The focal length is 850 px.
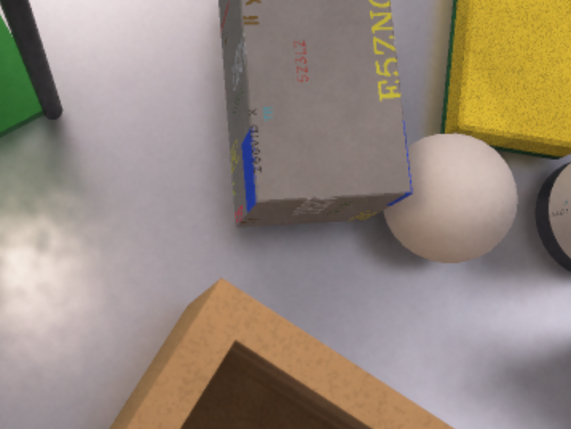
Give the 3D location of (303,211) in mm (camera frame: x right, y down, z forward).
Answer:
(8, -1, 389)

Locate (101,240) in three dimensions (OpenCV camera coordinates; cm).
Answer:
(-9.1, 1.3, 41.3)

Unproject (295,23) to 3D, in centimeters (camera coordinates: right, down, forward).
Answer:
(0.4, -8.3, 36.7)

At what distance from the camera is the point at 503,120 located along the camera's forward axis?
42.9 cm

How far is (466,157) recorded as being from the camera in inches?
15.33

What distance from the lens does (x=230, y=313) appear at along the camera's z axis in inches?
9.81

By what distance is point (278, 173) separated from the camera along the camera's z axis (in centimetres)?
35.5

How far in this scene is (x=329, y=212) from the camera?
40.1cm

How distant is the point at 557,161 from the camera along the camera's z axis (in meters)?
0.461

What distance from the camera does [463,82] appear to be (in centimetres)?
43.0

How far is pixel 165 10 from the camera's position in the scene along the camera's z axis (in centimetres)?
43.7

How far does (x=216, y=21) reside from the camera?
441 millimetres
